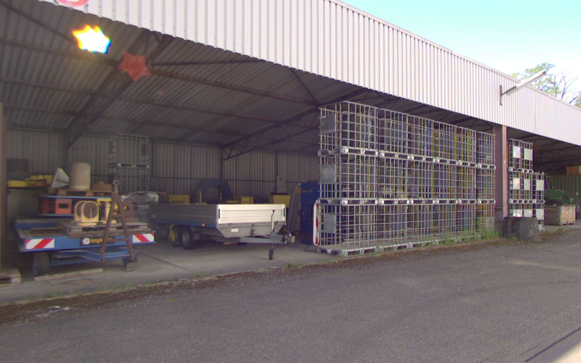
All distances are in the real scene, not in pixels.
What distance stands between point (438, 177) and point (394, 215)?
2.30 meters

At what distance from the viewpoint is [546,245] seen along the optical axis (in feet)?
36.8

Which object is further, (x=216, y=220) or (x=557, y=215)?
(x=557, y=215)

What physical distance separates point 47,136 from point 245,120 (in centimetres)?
846

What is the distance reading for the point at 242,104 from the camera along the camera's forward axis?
53.5 feet

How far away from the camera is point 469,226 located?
14293 millimetres

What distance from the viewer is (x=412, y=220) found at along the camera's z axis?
10524 millimetres

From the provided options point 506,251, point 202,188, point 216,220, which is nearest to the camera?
point 216,220

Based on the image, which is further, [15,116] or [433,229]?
[15,116]

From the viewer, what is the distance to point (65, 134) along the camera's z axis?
18455 millimetres

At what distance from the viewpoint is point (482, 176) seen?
513 inches

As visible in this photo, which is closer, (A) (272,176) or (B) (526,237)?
(B) (526,237)

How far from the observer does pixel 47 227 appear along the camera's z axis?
23.7 feet

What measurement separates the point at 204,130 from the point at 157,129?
2158mm

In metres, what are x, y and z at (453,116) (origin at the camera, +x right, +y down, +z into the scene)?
(8.06, -3.11, 19.63)

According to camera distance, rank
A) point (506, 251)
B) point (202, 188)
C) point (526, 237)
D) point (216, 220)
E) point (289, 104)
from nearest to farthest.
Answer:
point (216, 220)
point (506, 251)
point (526, 237)
point (289, 104)
point (202, 188)

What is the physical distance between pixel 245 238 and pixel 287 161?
16.9 meters

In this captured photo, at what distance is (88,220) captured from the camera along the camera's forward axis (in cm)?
715

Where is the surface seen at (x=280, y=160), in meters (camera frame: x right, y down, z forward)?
(-0.63, -1.26, 25.62)

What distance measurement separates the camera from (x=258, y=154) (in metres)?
24.7

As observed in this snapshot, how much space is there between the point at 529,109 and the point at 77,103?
17006 millimetres

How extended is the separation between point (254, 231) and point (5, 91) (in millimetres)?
10415

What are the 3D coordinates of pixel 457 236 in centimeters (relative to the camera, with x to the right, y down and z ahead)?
(502, 159, 1184)
